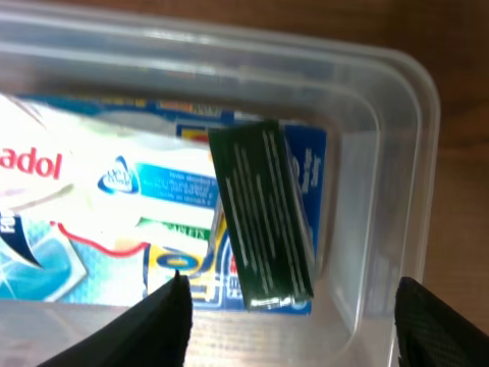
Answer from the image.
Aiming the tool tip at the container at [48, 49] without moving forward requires 14.0 cm left and 6.3 cm up.
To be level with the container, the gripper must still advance 12.7 cm.
